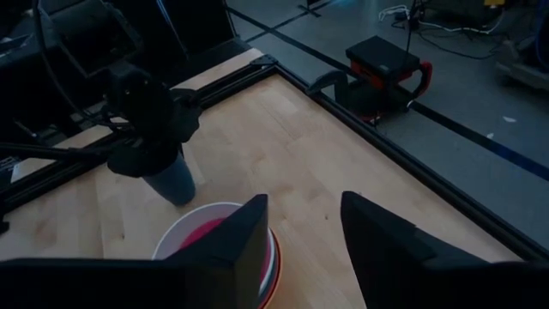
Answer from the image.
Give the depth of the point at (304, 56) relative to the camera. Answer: 244.8 centimetres.
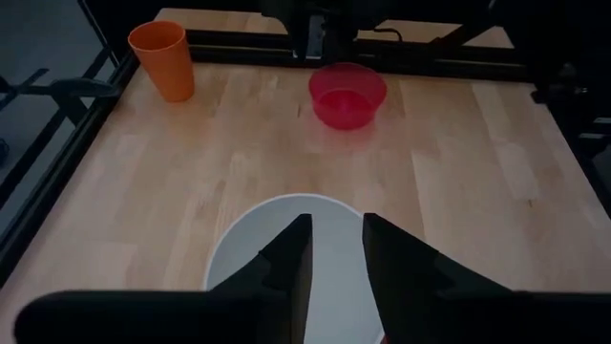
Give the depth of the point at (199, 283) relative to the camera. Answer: 35.0 centimetres.
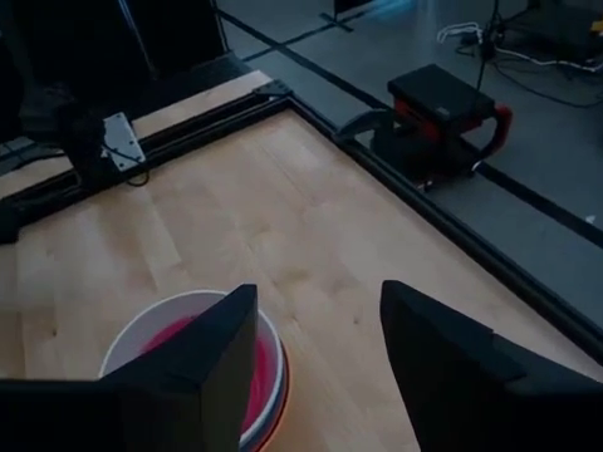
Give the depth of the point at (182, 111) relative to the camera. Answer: 79.3 centimetres.
